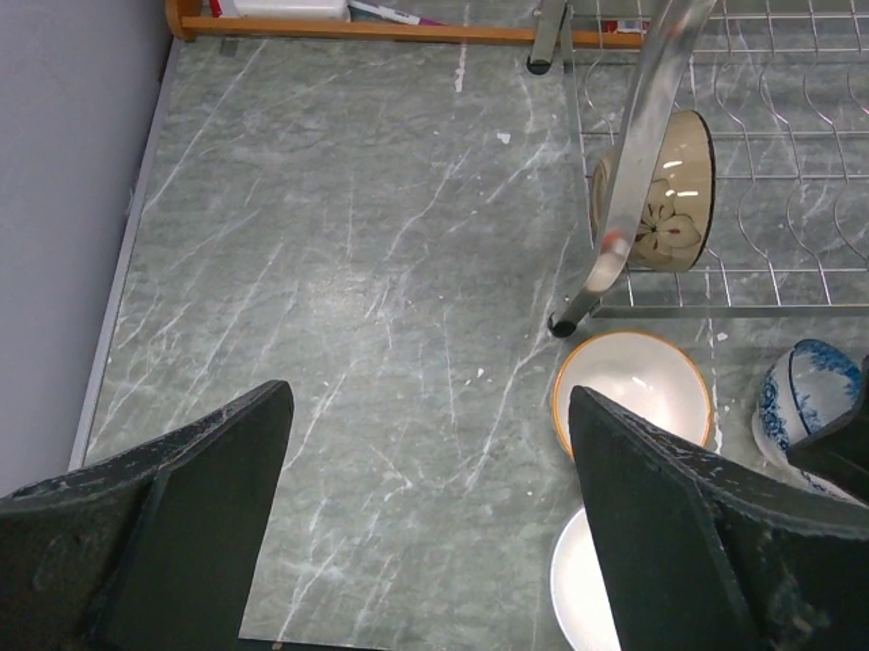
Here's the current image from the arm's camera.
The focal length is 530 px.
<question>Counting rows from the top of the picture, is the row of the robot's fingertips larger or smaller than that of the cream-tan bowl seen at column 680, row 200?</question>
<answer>larger</answer>
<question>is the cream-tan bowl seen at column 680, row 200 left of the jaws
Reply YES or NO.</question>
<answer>NO</answer>
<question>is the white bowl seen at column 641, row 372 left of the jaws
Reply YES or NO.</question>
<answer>NO</answer>
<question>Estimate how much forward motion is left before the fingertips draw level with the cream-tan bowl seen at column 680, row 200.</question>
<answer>197mm</answer>
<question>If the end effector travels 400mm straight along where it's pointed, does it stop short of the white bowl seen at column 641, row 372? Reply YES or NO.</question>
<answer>NO</answer>
